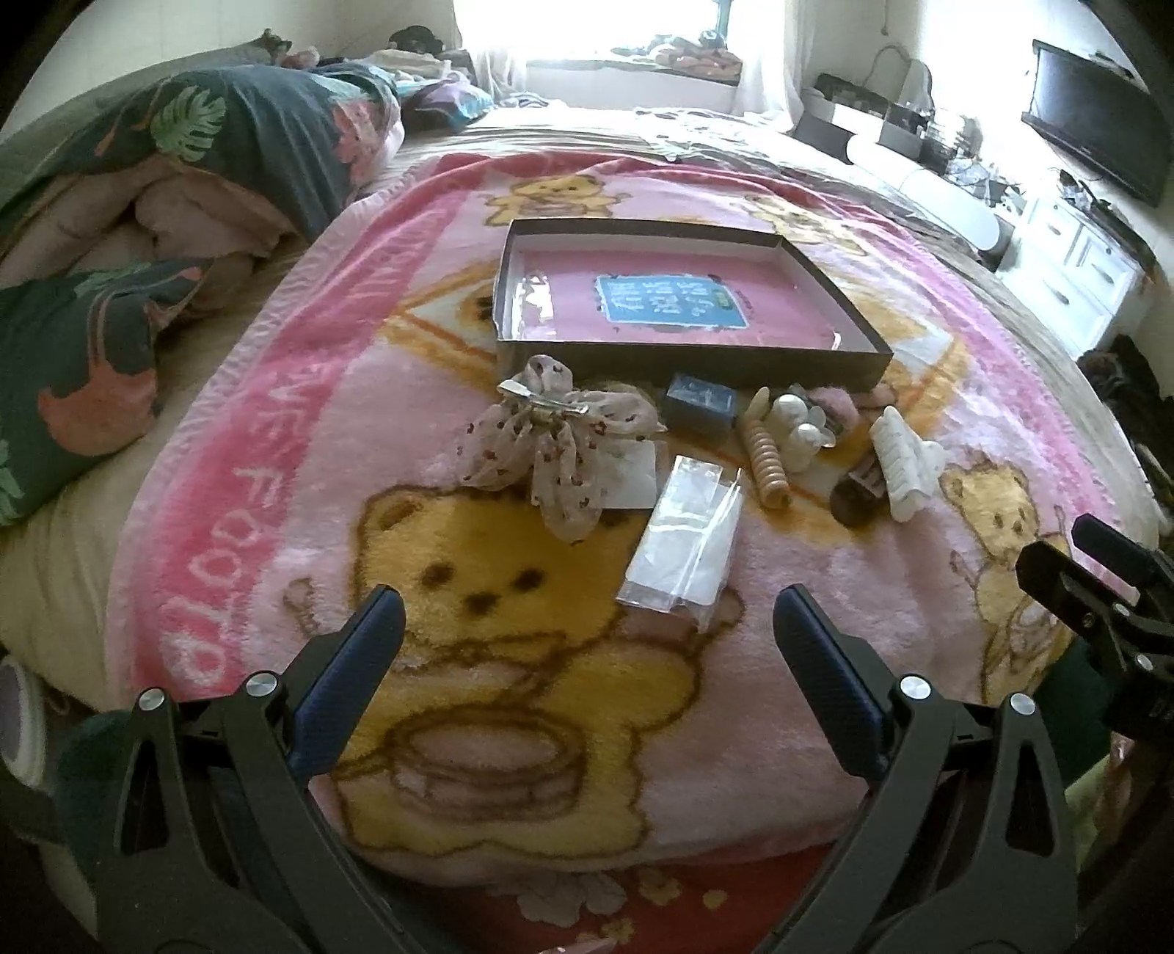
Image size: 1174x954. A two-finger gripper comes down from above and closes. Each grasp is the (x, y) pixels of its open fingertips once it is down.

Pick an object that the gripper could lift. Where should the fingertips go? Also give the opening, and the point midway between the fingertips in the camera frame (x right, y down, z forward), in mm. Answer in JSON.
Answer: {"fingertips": [[626, 525], [745, 566]], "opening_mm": 62, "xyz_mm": [48, 38, 212]}

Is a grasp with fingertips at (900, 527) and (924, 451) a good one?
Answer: Yes

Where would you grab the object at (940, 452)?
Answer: [[861, 426], [941, 488]]

